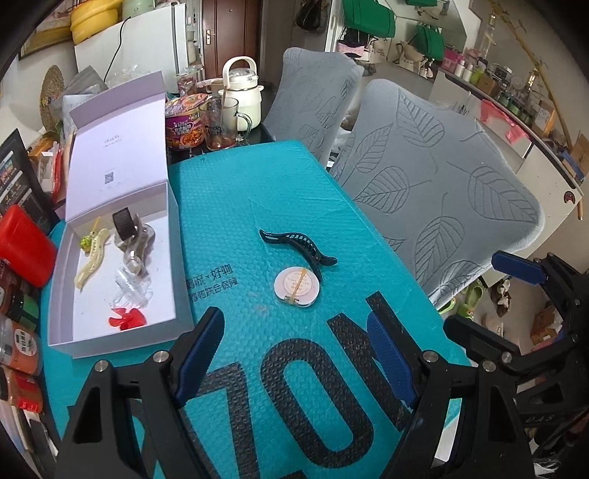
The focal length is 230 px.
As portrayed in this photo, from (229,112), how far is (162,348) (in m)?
0.422

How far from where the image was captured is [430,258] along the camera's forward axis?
1.198 ft

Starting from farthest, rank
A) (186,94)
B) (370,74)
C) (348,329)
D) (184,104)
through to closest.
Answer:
(370,74) > (186,94) > (184,104) > (348,329)

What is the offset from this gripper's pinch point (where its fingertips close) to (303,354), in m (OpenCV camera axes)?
(0.012, 0.083, 0.105)

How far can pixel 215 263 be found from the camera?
290mm

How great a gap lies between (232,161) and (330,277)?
11.08 inches

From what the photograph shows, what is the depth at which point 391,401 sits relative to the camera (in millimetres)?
201

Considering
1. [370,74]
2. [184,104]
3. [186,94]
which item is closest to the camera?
[184,104]

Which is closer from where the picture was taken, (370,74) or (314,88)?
(314,88)

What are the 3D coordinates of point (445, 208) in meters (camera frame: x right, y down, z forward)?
(0.273, -0.073, 0.333)

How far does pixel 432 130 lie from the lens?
1.084ft

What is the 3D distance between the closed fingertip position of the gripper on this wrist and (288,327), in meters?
0.134

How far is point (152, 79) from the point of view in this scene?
27.5cm

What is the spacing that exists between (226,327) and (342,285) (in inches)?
6.11

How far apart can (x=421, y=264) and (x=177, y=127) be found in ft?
1.890

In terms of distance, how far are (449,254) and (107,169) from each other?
61.5cm

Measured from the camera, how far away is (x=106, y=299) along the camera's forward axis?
237 millimetres

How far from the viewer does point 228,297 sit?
0.266 metres

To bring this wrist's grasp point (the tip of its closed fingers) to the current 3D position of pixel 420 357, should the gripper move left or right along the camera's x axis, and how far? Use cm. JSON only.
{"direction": "right", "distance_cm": 4.8}

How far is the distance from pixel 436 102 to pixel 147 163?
1.591m

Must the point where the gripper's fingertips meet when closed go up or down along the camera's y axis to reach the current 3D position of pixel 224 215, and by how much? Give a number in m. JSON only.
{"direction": "up", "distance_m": 0.088}

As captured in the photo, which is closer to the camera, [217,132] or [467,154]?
[467,154]

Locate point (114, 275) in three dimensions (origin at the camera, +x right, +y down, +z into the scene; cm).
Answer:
(-26.7, 3.9, 25.9)

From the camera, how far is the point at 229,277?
28.2cm

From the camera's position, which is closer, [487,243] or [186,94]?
[487,243]

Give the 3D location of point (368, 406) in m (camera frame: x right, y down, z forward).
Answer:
(0.085, 0.178, 0.200)

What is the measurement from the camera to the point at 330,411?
0.651 ft
